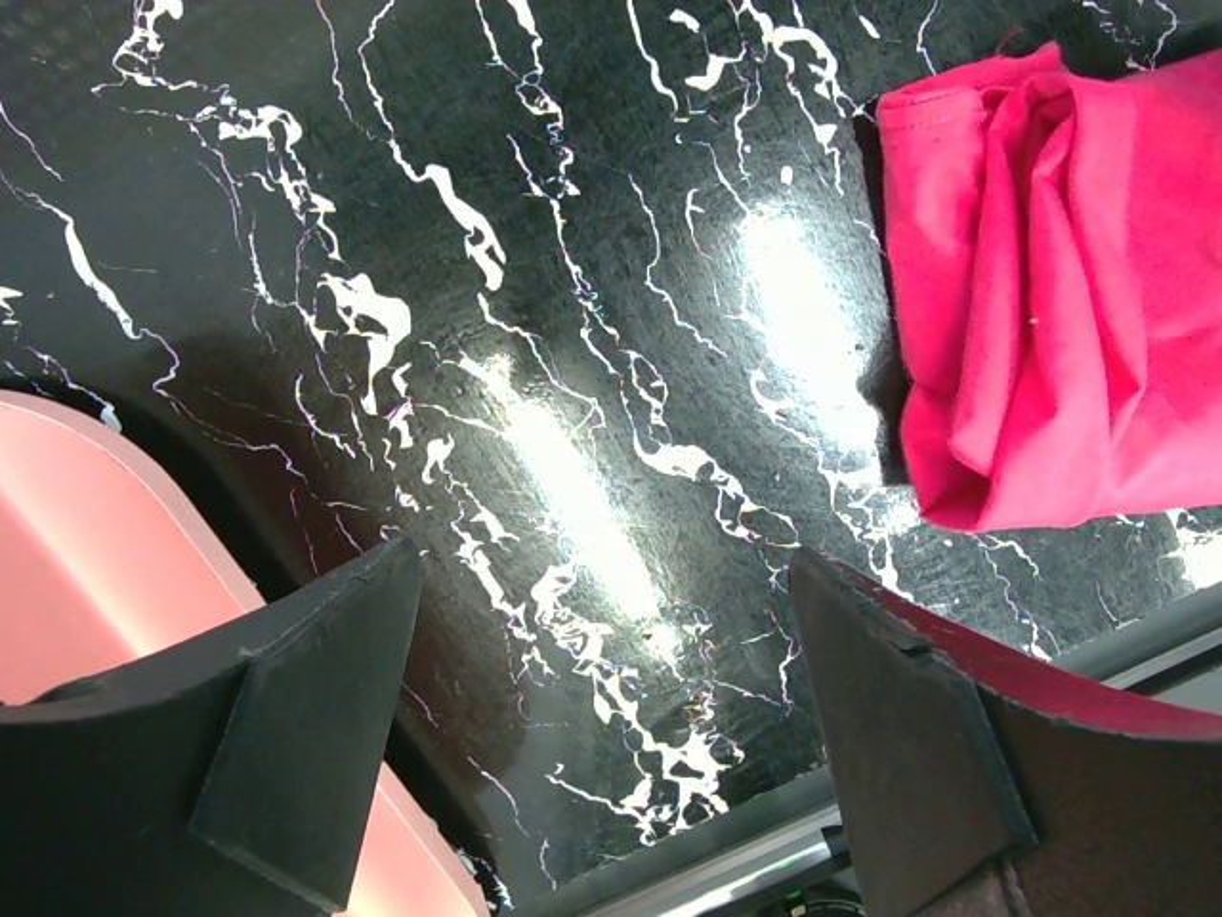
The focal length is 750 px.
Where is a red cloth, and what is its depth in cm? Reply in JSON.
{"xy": [1054, 195], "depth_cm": 24.5}
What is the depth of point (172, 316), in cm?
30.0
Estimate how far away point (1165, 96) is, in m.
0.24
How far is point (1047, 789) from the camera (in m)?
0.06
